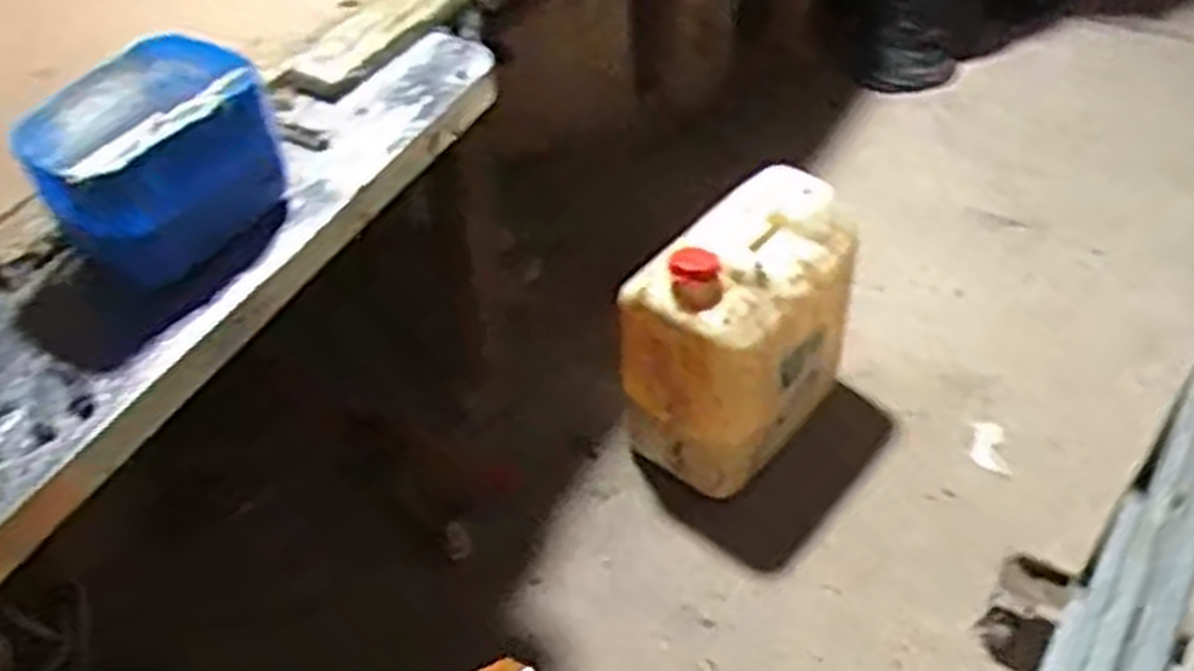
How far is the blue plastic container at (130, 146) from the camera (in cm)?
93.5
